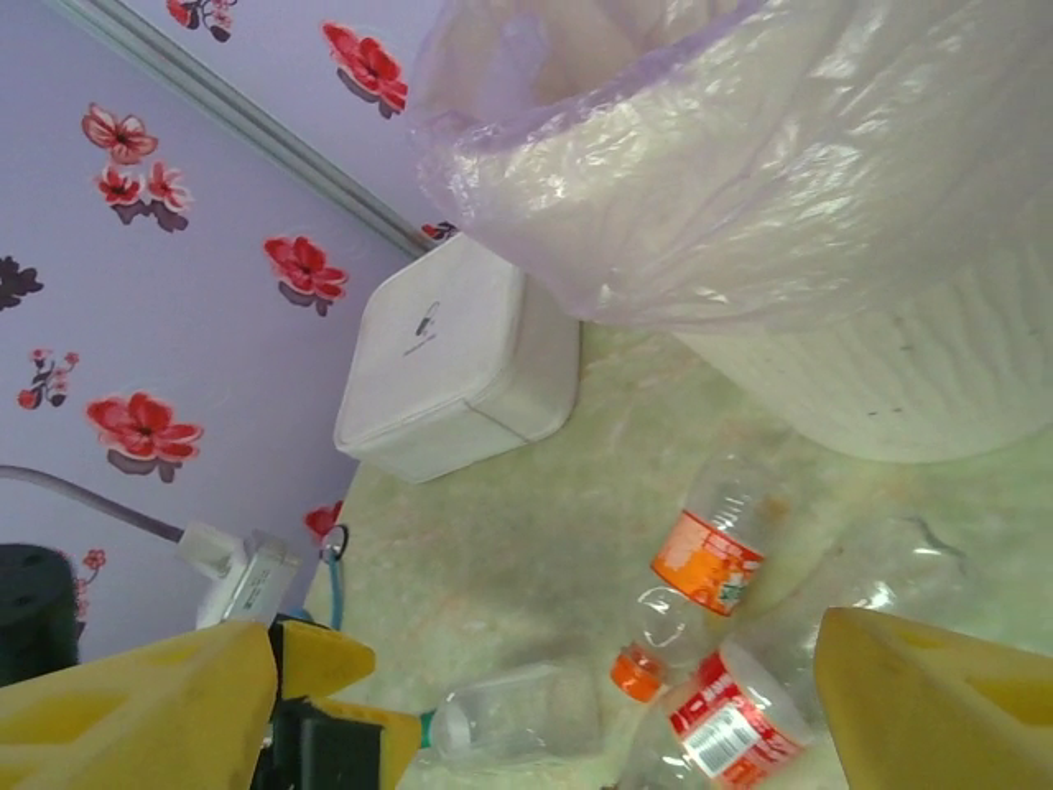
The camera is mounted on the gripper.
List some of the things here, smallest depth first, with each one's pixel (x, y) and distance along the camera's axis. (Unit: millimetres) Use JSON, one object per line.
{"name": "clear plastic bag", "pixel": [673, 165], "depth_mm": 169}
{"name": "clear plastic bottle", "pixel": [752, 705], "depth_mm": 306}
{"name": "clear plastic bottle", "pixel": [719, 540], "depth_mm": 361}
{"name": "clear plastic bottle", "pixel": [547, 711], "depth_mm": 428}
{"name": "white box", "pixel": [461, 359], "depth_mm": 563}

